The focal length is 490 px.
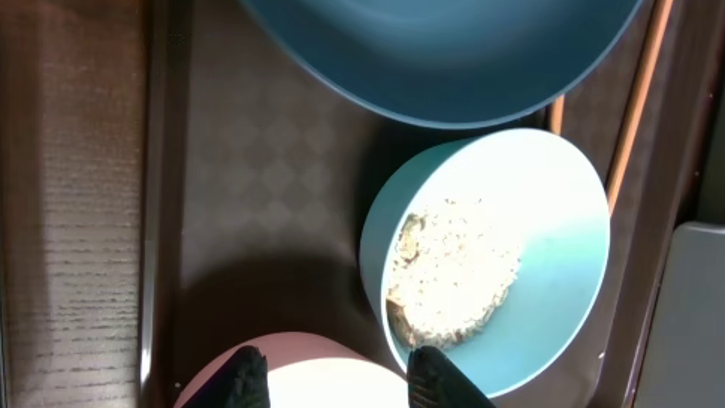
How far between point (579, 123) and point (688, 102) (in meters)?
0.083

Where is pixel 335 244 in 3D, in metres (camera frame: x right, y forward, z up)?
(-0.013, 0.225, -0.019)

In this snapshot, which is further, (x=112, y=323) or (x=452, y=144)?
(x=452, y=144)

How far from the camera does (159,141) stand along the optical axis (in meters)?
0.181

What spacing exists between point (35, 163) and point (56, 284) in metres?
0.047

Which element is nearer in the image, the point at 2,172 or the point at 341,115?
the point at 2,172

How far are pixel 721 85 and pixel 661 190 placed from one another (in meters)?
0.078

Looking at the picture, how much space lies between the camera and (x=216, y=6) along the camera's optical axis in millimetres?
180

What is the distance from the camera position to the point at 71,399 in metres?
0.188

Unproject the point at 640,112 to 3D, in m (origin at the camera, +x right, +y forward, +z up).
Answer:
(0.159, 0.286, 0.052)

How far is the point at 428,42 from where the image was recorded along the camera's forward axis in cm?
21.3

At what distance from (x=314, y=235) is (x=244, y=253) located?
3.3 centimetres

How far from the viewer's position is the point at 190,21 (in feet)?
0.583

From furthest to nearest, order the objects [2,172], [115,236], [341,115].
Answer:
[341,115] > [115,236] > [2,172]

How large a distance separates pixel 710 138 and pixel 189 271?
329mm

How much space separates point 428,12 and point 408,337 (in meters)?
0.147

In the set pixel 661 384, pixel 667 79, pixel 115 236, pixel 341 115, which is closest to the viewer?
pixel 115 236

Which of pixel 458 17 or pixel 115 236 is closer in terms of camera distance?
pixel 115 236

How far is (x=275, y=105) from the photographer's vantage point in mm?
199

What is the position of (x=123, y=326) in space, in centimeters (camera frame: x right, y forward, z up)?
(-9.7, 19.1, -5.0)

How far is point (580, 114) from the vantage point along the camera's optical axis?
0.896 feet

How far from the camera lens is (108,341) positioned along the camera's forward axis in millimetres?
190

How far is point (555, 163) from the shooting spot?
0.724 ft
